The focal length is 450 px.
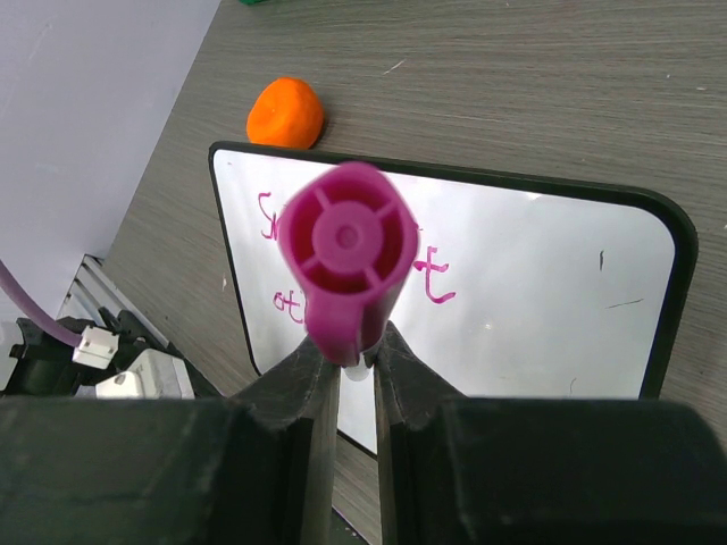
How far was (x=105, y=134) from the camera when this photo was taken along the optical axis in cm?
68.6

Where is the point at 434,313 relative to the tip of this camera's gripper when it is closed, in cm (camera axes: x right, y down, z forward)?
(3.7, 0.3, 7.1)

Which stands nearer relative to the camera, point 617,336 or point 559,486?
point 559,486

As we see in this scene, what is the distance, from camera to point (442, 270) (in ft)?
0.683

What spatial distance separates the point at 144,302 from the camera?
23.59 inches

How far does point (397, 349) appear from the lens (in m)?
0.110

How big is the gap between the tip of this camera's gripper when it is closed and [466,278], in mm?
73

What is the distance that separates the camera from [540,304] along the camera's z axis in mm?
185

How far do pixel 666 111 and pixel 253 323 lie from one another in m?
0.327

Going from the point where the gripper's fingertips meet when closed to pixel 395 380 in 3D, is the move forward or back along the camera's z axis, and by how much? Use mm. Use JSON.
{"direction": "back", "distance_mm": 60}

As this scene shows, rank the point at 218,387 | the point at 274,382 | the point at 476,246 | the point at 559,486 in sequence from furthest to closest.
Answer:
the point at 218,387 → the point at 476,246 → the point at 274,382 → the point at 559,486

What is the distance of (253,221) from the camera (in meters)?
0.303

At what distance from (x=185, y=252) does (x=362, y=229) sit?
1.817ft

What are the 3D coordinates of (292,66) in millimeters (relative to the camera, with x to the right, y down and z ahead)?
(-87, -248, 532)

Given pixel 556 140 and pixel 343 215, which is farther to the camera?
pixel 556 140

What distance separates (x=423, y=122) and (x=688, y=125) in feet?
0.646

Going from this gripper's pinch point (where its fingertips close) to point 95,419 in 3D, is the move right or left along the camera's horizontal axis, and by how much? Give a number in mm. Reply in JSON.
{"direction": "left", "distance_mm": 17}

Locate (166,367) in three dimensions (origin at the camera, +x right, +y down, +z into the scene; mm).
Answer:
(-115, 55, 257)

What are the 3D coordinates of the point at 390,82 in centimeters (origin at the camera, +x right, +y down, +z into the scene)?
(2.4, -18.4, 42.9)

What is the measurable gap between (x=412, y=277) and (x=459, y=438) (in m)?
0.186

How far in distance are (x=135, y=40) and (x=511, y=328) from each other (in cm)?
73.3

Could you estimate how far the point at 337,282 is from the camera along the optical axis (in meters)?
0.068

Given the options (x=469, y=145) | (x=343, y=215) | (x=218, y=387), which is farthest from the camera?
(x=218, y=387)

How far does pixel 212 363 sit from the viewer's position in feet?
1.576

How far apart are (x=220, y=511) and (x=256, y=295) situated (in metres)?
0.312

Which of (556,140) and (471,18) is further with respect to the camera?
(471,18)

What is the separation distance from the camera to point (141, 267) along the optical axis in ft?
2.061
